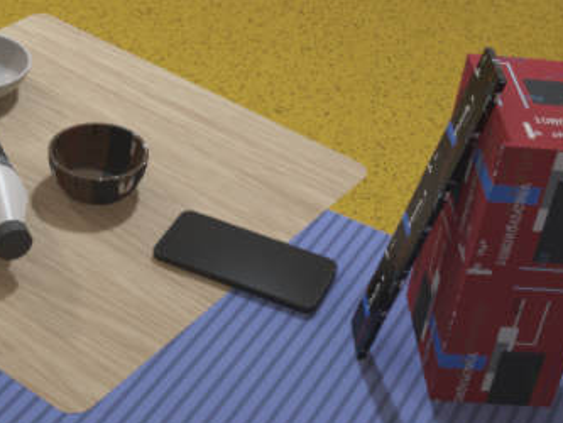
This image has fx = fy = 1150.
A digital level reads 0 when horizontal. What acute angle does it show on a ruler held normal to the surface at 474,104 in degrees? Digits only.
11
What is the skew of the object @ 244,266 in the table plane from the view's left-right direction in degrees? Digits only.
21
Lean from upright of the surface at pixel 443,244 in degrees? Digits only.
0
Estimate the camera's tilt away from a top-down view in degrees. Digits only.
53
